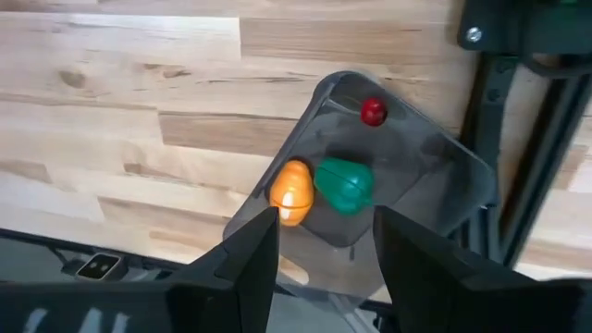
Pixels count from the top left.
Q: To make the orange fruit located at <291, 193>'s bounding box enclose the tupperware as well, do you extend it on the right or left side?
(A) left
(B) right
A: (B)
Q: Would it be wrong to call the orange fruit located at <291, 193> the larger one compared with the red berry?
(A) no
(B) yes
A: (A)
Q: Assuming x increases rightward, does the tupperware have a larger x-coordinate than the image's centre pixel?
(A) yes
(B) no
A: (A)
